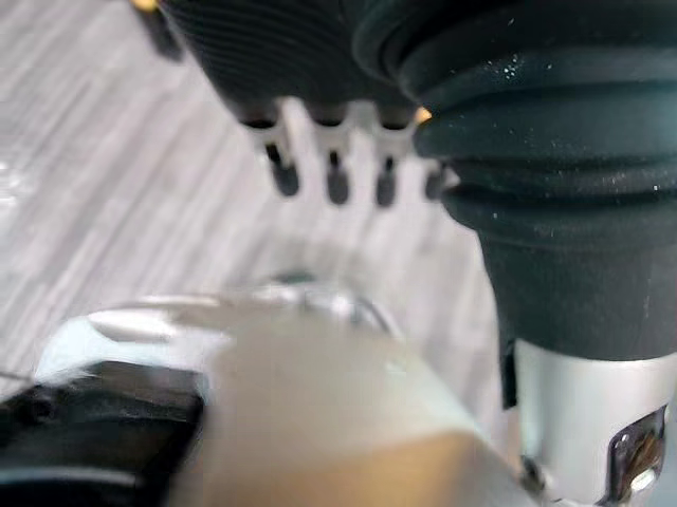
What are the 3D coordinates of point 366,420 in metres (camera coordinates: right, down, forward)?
(0.008, 0.069, 0.138)

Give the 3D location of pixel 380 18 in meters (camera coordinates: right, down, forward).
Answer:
(0.006, -0.047, 0.062)

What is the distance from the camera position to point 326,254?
22.57 inches

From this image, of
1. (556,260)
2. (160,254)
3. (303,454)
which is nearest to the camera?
(556,260)

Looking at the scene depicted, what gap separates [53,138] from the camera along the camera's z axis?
56.4 cm

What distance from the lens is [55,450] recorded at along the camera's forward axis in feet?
0.482

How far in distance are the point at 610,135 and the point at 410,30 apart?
0.040 meters

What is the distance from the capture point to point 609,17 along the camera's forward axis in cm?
4.5

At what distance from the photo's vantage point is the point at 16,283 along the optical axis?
50.0 cm

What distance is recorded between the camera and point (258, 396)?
15.1 centimetres

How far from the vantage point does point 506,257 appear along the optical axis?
0.238 feet

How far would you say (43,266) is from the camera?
51.3 centimetres

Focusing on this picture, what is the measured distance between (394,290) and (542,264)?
0.512m

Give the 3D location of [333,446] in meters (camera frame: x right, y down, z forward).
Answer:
(-0.006, 0.074, 0.129)

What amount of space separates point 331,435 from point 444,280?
1.627 ft

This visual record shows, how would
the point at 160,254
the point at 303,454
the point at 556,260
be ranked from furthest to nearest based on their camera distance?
the point at 160,254, the point at 303,454, the point at 556,260

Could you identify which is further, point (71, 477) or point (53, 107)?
point (53, 107)

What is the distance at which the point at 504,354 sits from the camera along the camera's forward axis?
0.305ft

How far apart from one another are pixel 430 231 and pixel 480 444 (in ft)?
1.636

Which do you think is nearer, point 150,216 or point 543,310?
point 543,310

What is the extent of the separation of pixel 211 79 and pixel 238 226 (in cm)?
48.4

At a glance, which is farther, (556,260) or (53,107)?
(53,107)

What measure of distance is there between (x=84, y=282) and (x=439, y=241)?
61.2 centimetres
